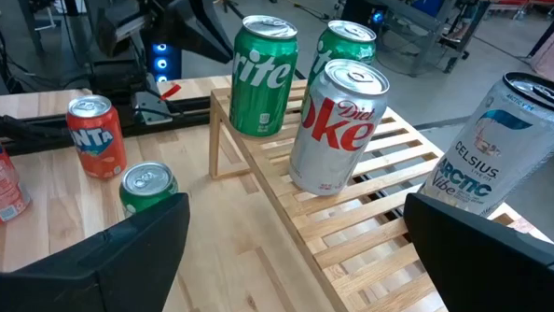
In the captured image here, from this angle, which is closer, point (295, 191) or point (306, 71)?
point (295, 191)

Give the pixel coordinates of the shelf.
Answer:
(353, 229)

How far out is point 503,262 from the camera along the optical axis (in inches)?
2.65

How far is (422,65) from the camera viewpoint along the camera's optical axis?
3265 millimetres

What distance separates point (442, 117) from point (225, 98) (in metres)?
2.605

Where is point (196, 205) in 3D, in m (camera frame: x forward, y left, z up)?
(0.479, 0.128, -0.077)

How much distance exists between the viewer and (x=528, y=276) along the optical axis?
0.202 ft

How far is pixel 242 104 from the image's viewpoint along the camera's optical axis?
1.068 ft

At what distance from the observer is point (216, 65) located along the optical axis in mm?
2582

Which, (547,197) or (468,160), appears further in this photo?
(547,197)

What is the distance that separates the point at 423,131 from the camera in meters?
2.336

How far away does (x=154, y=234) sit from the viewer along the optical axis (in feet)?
0.262

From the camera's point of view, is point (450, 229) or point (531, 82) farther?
point (531, 82)

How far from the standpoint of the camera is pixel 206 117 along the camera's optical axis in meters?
0.628

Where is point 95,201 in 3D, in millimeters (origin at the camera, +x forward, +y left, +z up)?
(451, 272, -68)

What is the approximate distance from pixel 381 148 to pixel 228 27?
3169 mm

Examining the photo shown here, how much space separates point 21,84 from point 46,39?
46.48 inches

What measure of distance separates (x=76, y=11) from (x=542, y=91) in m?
2.964
